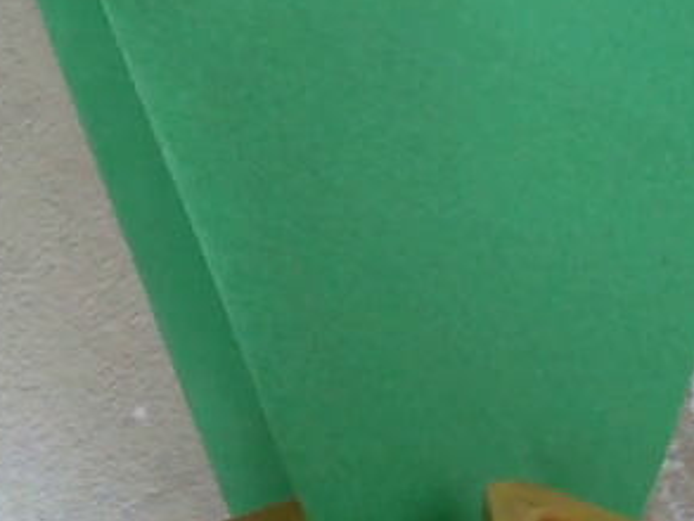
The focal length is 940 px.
Question: The surface at (301, 223) is how far from the camera (centimeters)? Answer in a sentence.
Answer: From the lens, the surface at (301, 223) is about 8.3 centimeters away.

Question: Could you estimate how far the surface at (202, 138) is from the camera (centimeters)? Answer in a sentence.
Answer: The camera sees the surface at (202, 138) at a depth of 7.7 centimeters.

Question: Find the distance between the surface at (197, 53) and the camera. I need it in centimeters. Tell me briefly.
Answer: The depth of the surface at (197, 53) is 7.6 centimeters.

Question: Looking at this photo, what's the depth of the surface at (88, 181) (centimeters)? Answer in a sentence.
Answer: The photo places the surface at (88, 181) at a depth of 11.4 centimeters.

Question: Can you tell how far the surface at (652, 112) is from the camera (centimeters)? Answer in a sentence.
Answer: From the lens, the surface at (652, 112) is about 10.0 centimeters away.

